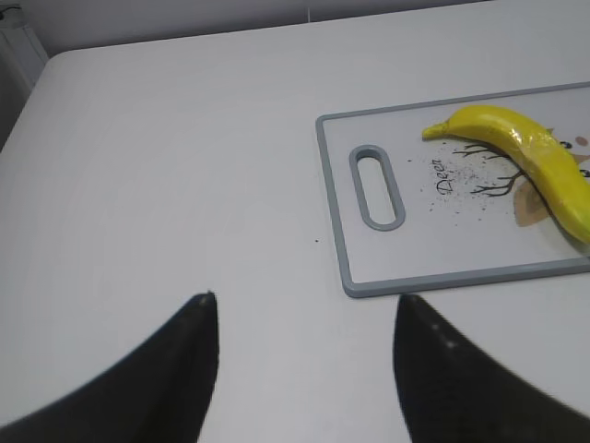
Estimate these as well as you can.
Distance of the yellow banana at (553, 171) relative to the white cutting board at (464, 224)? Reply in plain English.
The segment joining the white cutting board at (464, 224) and the yellow banana at (553, 171) has a length of 0.088 metres.
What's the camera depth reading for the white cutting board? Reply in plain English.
The range from the camera to the white cutting board is 0.402 metres.
